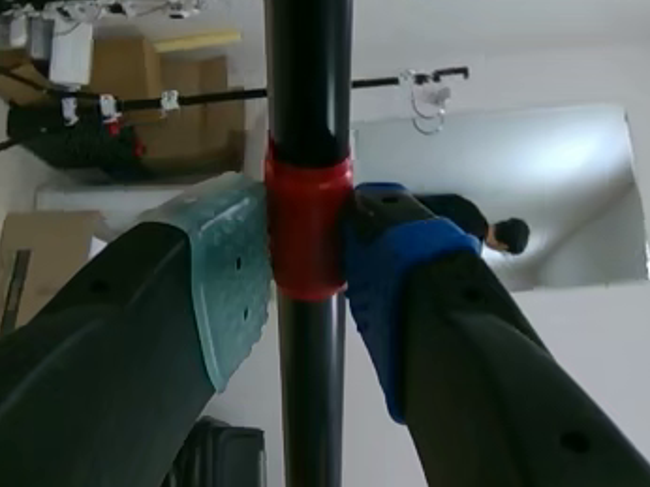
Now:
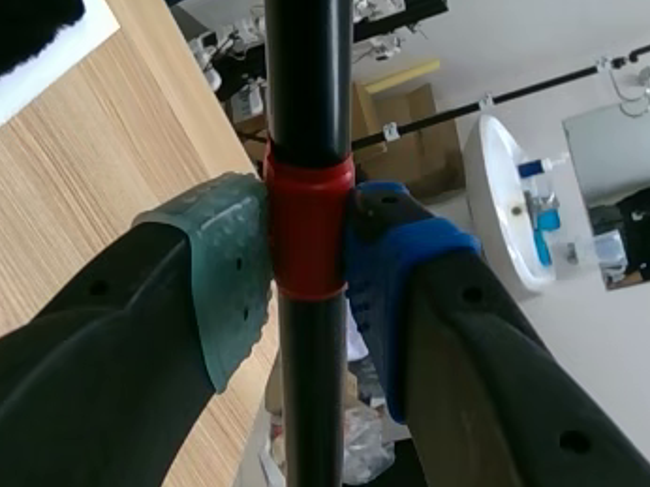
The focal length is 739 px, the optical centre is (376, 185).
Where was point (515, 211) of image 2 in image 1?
hidden
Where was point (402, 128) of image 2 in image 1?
[186, 99]
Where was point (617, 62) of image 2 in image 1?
[419, 78]
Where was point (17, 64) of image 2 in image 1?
out of view
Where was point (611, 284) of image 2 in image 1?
hidden
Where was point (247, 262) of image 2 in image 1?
on the gripper
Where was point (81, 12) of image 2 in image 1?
out of view
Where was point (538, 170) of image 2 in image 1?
hidden
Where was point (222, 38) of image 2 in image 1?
out of view
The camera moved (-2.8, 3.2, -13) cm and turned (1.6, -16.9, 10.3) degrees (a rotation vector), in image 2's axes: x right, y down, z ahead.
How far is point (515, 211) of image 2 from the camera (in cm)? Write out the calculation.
Same point in image 1: hidden, so can't triangulate
Depth by eye ≈ 240.1 cm
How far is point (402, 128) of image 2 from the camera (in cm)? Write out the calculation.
Same point in image 1: (186, 99)
Lens distortion: small
Corrected for the turn = (186, 99) rotated by (-1.6, 16.9, -10.3) degrees = (397, 137)
Shift in y = 137 - 128 = 9 px, too small to triangulate
Depth by eye ≈ 191.9 cm
